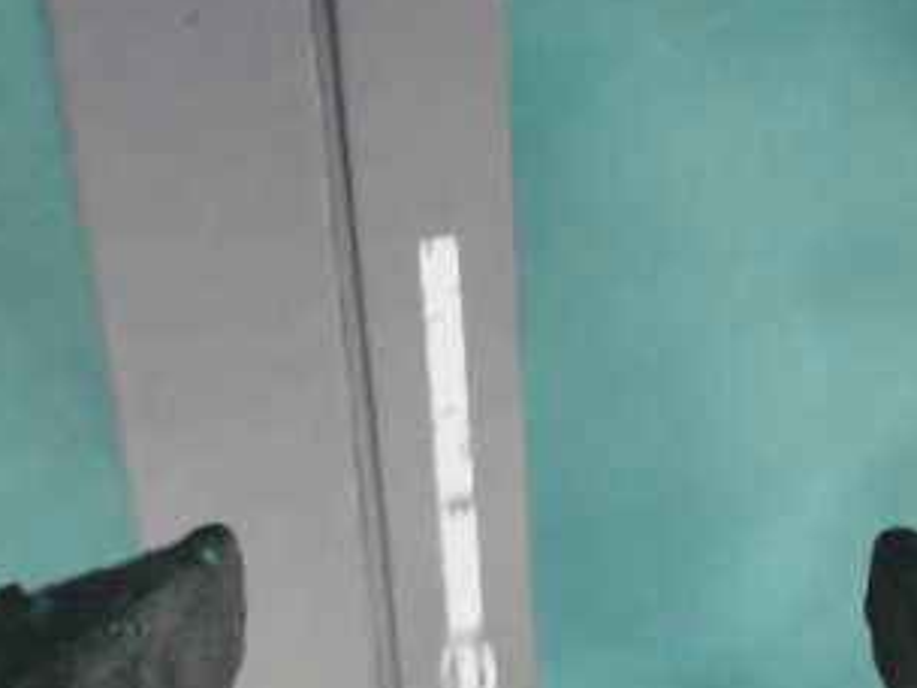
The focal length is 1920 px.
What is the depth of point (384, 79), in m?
0.224
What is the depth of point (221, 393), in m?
0.242
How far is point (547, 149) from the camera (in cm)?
33.6
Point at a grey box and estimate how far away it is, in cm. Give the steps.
Location: (309, 245)
Edges: (96, 287), (518, 264)
Size in the image = √((518 − 96)² + (287 − 264)²) = 423 px
Physical size ≈ 5.2 cm
Distance = focal length × physical size ÷ size in the image = 1920 × 5.2 ÷ 423 = 23.6 cm
